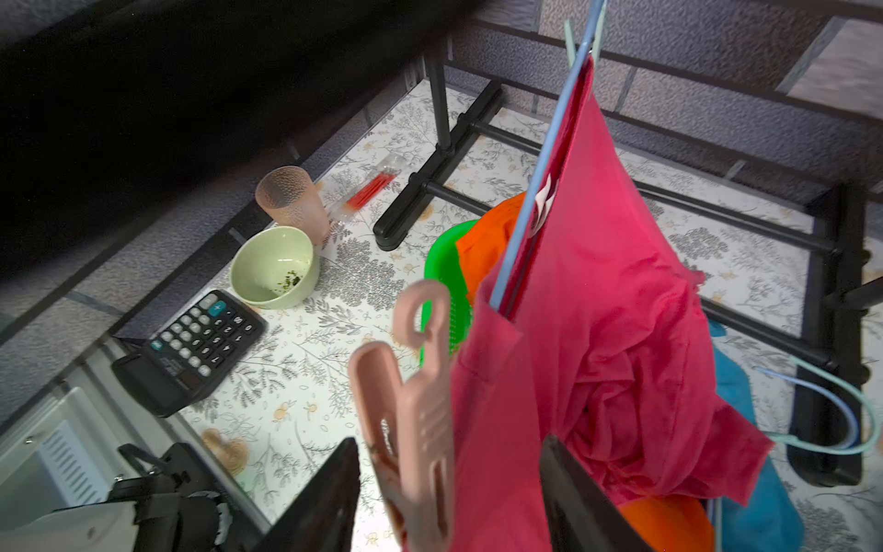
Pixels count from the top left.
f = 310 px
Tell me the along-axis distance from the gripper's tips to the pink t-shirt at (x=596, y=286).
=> roughly 217 mm
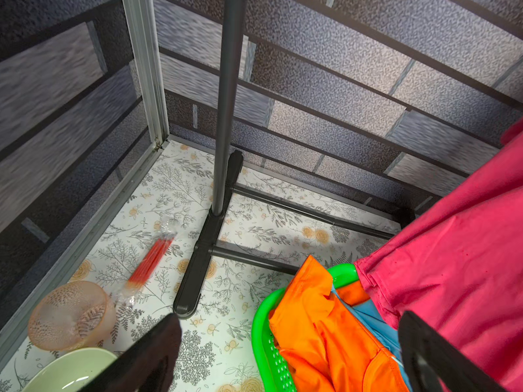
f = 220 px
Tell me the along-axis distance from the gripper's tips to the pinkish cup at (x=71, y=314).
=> roughly 140 mm
